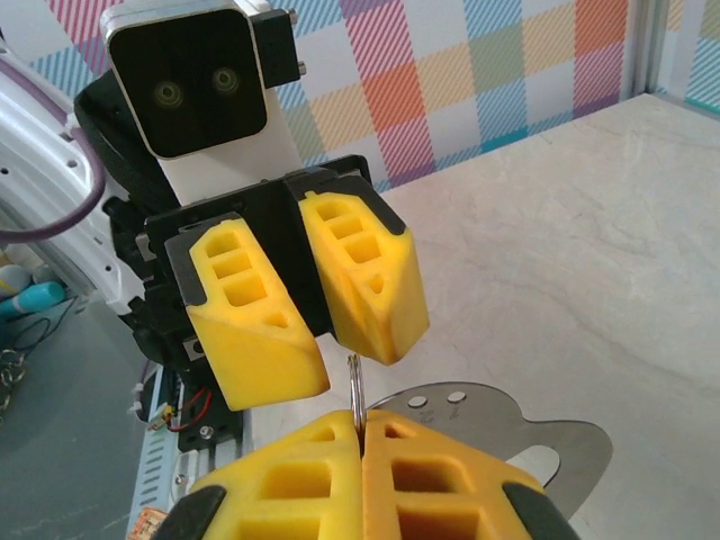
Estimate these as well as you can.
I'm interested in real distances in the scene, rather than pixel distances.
1. I'd like to know the distance between the spot at pixel (296, 181) and the spot at pixel (429, 201).
526 millimetres
2. how far away is the spot at pixel (686, 149) from the spot at pixel (251, 227)
658 millimetres
3. What depth would a depth sensor at the camera report for the spot at pixel (429, 201)?
665 millimetres
4. Depth-wise, the spot at pixel (296, 181) or the spot at pixel (28, 343): which comes first?
the spot at pixel (296, 181)
5. Can you tell how much farther the camera is from the spot at pixel (393, 111) than from the spot at pixel (686, 149)?
123 millimetres
6. Please report the distance between the lens and the spot at pixel (251, 227).
162 millimetres
